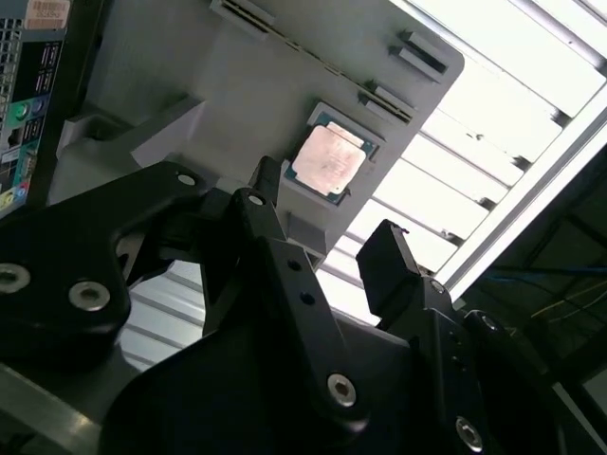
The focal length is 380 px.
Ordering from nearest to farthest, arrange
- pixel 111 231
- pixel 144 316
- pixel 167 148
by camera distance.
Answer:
pixel 111 231 < pixel 167 148 < pixel 144 316

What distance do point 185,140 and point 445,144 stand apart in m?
0.19

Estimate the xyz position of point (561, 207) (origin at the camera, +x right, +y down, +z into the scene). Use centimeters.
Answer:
(81.2, -5.8, 116.5)

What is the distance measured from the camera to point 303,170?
272 millimetres

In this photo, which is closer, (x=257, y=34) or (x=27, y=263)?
(x=27, y=263)

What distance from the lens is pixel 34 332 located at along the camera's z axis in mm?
54

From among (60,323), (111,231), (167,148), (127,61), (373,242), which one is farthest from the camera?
(127,61)

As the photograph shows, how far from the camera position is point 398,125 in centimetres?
24.8

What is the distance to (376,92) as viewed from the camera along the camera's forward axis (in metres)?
0.24

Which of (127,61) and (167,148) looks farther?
(127,61)

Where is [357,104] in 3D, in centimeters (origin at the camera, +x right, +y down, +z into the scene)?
(3.9, -8.5, 26.4)

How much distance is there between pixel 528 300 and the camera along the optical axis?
1.33 metres

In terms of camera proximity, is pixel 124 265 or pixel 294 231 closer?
pixel 124 265

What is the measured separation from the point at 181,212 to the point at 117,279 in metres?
0.04

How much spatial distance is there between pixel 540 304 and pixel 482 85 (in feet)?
4.45

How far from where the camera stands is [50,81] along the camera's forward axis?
243 millimetres

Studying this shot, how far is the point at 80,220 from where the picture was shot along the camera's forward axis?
0.07 metres

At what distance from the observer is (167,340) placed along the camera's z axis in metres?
0.38

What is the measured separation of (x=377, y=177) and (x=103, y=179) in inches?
7.82

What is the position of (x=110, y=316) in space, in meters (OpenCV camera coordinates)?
(-0.031, 0.015, 0.060)

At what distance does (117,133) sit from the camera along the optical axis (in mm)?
264

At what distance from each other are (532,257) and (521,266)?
0.05m

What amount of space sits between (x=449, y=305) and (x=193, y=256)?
0.08 meters
